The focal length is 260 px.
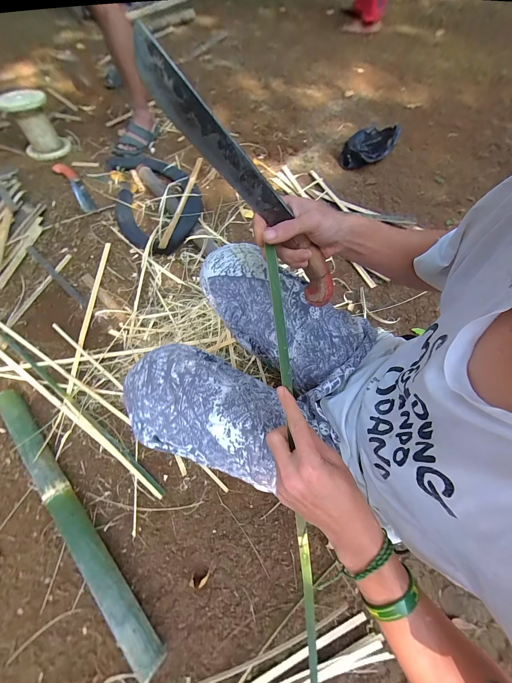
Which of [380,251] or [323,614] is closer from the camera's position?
[380,251]

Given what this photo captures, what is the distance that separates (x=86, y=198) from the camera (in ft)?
3.587

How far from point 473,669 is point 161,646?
1.990ft

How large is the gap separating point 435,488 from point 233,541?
0.574 metres

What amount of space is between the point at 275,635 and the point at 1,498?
2.463ft

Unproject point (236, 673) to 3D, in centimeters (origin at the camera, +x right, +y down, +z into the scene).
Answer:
(-4.1, 67.6, 52.6)

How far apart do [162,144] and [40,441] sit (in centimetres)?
150.0

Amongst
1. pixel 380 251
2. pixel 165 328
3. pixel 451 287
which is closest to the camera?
pixel 451 287

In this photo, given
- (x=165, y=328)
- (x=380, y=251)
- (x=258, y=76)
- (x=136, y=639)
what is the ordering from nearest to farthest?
(x=380, y=251) < (x=136, y=639) < (x=165, y=328) < (x=258, y=76)

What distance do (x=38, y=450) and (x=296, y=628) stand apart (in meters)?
0.734

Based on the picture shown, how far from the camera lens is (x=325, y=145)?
1304 mm

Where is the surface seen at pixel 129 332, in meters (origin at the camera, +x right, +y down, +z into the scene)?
(-0.412, -0.028, 0.839)

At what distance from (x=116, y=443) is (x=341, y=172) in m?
1.414

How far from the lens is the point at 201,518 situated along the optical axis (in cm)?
65.0

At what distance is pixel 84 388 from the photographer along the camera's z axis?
78.1 centimetres

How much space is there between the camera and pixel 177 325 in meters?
0.853

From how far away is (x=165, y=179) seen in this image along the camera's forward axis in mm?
1189

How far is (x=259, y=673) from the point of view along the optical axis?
52.9cm

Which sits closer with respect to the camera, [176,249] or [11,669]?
[11,669]

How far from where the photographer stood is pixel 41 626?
0.563 metres

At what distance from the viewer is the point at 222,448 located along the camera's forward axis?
34.0 cm

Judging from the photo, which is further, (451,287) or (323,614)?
(323,614)

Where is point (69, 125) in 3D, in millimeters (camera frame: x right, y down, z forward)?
(-1040, -1204, 1440)
